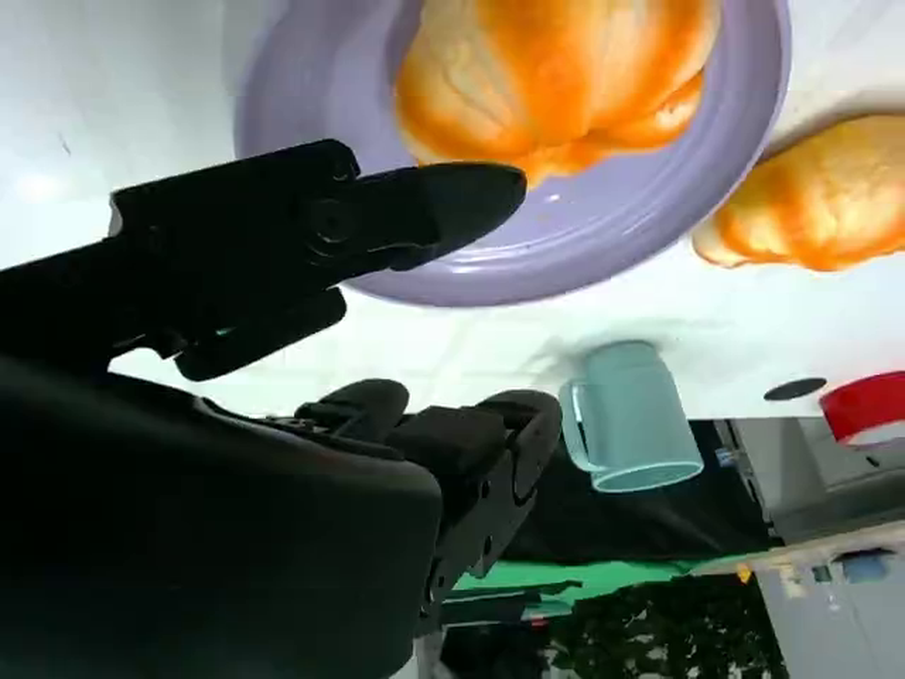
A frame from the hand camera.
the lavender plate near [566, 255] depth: 10.9 inches
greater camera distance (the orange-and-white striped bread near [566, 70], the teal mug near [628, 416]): the teal mug
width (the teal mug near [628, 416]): 3.5 inches
